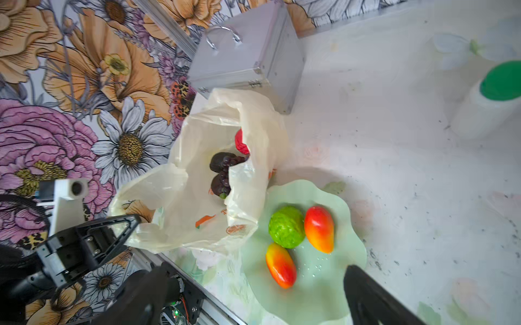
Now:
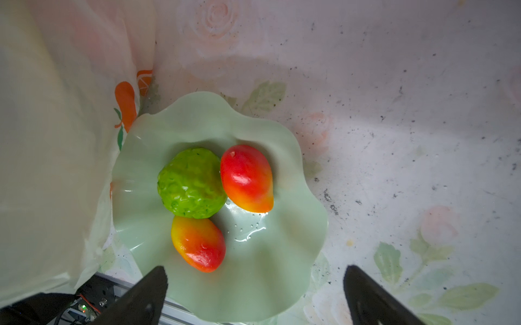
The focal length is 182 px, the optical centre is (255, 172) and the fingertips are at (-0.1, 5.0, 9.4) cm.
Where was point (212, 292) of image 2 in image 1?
[283, 303]
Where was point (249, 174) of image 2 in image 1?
[321, 221]
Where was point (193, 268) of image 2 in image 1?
[274, 281]
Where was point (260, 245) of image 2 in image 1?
[320, 281]
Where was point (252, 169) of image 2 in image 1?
[323, 219]
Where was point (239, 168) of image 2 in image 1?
[316, 217]
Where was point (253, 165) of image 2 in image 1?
[324, 217]
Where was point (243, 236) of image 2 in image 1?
[309, 274]
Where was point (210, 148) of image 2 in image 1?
[298, 208]
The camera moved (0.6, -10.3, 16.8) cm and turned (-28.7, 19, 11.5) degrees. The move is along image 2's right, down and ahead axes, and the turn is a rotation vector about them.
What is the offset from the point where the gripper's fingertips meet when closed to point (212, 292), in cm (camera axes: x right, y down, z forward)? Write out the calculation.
Match in image 1: (283, 303)
Lens distortion: small
With the camera's turn undone = (283, 303) rotated by (28.7, -19, -11.5) degrees = (234, 193)
Parallax in y = 193 - 292 = -99 px
Pixels from centre = 193 - 172 = 21 px
Depth = (focal length * move down - pixels from centre * move ahead) / parallax = (182 * (-10.3) - 21 * 16.8) / (-99) = (-1874.6 - 352.8) / (-99) = -2227.4 / (-99) = 22.5 cm
Right of the camera ≈ -5.3 cm
Down from the camera ≈ 14.0 cm
From the fingertips = (right, down, depth) - fingertips = (-5.3, 14.0, 22.5) - (-0.1, 5.0, 9.4) = (-5.2, 9.0, 13.1) cm
Between the fingers? no
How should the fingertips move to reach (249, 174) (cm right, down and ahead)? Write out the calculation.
Match in image 1: (321, 221)
Lens distortion: small, but non-square pixels can throw off triangulation
Depth by eye ≈ 16.0 cm
Right of the camera = (x - centre x) * depth / focal length = (249 - 255) * 16.0 / 182 = -0.5 cm
Down from the camera = (y - centre y) * depth / focal length = (174 - 172) * 16.0 / 182 = 0.2 cm
From the fingertips = (right, down, depth) - fingertips = (-0.5, 0.2, 16.0) - (-0.1, 5.0, 9.4) = (-0.4, -4.8, 6.6) cm
Between the fingers? no
